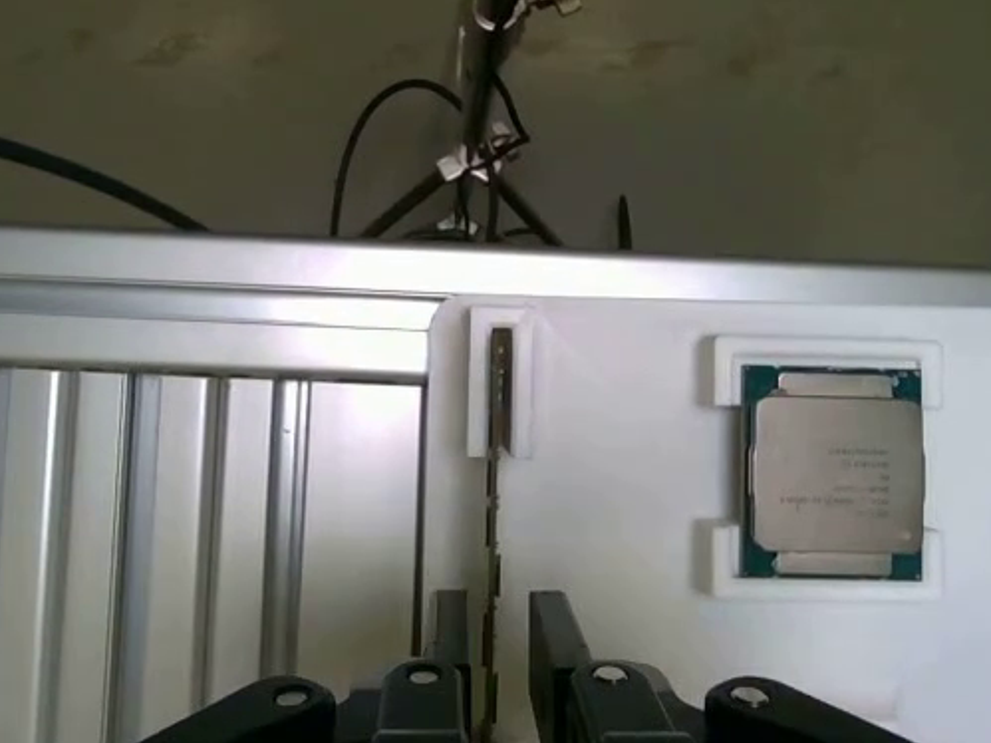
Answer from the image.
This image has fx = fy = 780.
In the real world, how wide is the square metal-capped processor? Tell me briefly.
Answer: Somewhere near 4.4 cm.
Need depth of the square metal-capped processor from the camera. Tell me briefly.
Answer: 18.9 cm, roughly.
